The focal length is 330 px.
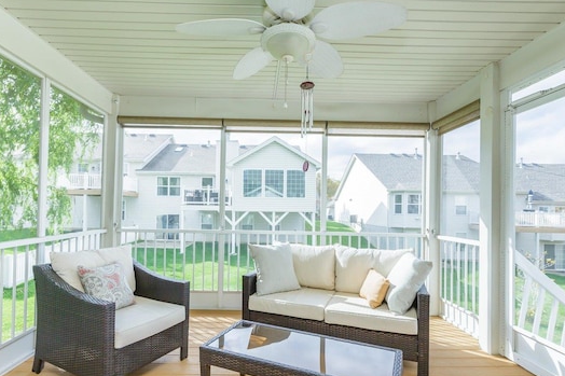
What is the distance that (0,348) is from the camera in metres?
2.19

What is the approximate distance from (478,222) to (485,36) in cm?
168

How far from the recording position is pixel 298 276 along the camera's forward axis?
10.4 feet

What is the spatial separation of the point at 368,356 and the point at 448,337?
5.93ft

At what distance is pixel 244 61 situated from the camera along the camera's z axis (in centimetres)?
218

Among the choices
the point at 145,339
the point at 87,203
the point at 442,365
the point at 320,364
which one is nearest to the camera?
the point at 320,364

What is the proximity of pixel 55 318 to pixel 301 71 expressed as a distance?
278 centimetres

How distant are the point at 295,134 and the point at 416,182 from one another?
1.58 meters

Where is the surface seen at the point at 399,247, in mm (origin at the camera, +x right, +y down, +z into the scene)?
(1420, 734, 4098)

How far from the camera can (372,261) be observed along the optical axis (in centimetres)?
305

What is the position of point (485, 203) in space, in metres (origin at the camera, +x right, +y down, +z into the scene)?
(1.80, 0.14, 3.06)

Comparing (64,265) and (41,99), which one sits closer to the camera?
(64,265)

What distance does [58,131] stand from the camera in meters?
2.97

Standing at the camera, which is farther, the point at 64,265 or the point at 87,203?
the point at 87,203

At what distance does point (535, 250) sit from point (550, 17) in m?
1.67

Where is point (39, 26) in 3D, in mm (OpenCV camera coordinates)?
(-1796, -1189, 2388)

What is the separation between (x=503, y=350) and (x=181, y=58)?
3.75 meters

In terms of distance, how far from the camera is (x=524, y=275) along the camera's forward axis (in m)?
2.77

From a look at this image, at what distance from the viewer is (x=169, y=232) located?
3.86m

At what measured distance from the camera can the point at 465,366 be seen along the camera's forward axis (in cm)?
263

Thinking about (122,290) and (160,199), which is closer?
(122,290)

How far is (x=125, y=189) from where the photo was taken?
12.8 ft

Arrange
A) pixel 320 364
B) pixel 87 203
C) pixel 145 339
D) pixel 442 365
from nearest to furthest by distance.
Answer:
pixel 320 364 → pixel 145 339 → pixel 442 365 → pixel 87 203
